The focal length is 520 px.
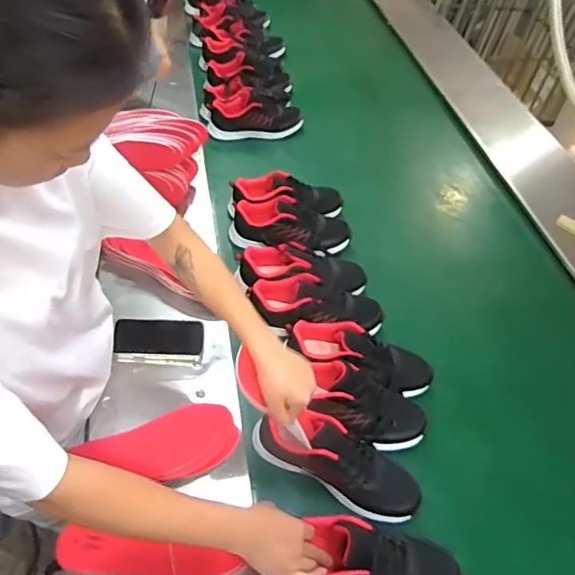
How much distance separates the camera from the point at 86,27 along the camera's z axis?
1.073 ft

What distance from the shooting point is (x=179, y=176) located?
3.698ft

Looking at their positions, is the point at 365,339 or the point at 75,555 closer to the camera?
the point at 75,555

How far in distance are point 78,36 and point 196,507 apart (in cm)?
50.3

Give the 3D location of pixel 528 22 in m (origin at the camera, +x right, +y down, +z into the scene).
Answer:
(1.103, -1.219, 2.447)

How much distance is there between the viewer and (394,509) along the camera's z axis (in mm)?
760

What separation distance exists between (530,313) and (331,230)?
497mm

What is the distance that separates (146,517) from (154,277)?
1.702 feet

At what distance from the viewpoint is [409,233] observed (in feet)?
4.46

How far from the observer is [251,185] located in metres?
1.16

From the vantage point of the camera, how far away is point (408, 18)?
83.24 inches

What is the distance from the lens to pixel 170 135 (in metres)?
1.04

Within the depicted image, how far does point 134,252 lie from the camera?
1.00m

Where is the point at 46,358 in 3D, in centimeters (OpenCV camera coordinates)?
(-29.4, 8.6, 61.1)

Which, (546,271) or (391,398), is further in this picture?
(546,271)

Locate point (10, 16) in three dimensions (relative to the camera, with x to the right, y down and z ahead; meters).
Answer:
(-0.175, -0.171, 0.311)

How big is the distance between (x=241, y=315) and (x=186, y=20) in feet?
5.05

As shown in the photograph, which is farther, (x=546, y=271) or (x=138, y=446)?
(x=546, y=271)

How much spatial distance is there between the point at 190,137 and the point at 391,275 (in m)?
0.59

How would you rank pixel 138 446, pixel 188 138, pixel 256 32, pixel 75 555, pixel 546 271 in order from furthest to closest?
pixel 256 32, pixel 546 271, pixel 188 138, pixel 138 446, pixel 75 555

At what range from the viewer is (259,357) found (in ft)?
2.41

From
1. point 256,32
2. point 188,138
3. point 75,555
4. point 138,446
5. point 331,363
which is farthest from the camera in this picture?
point 256,32

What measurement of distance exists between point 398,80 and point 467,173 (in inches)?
23.15
